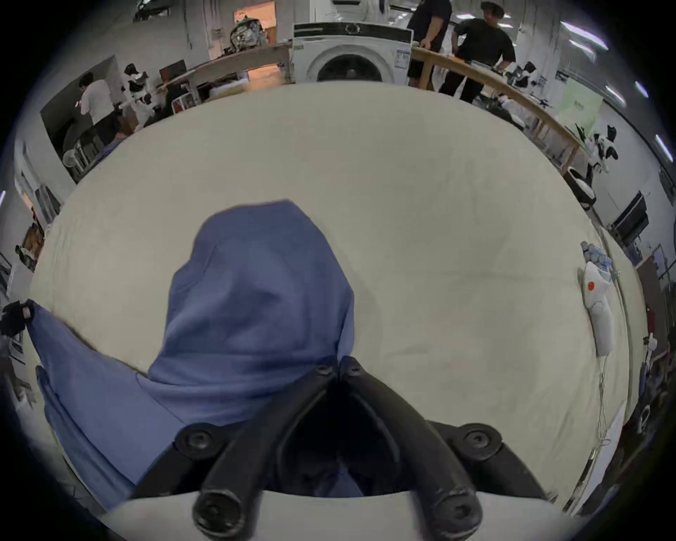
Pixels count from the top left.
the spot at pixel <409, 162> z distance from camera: 212 mm.
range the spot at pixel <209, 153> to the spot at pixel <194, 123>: 269 mm.
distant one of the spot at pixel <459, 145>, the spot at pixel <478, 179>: The spot at pixel <459, 145>.
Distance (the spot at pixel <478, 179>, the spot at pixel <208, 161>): 379 mm.
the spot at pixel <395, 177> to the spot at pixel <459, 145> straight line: 181 mm.
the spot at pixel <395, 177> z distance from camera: 198 mm.
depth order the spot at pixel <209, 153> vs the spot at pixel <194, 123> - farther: The spot at pixel <194, 123>.
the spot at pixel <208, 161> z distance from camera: 223 mm.
